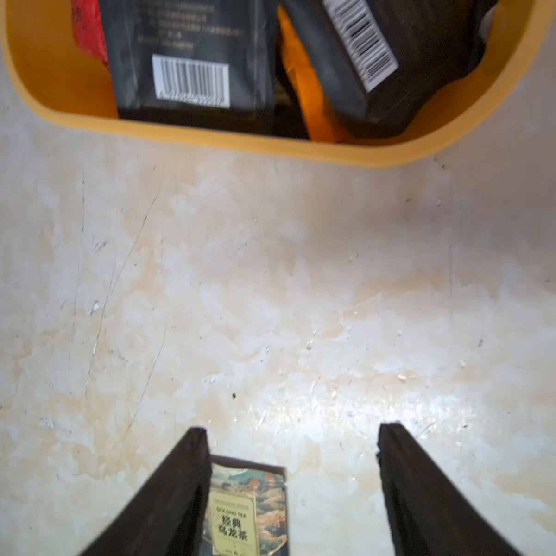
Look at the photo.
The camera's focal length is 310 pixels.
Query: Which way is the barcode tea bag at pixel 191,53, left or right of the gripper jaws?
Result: Left
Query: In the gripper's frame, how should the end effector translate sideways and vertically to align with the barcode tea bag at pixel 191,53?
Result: Left: 45 mm; up: 108 mm
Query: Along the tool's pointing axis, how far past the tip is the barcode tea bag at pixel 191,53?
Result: 100 mm
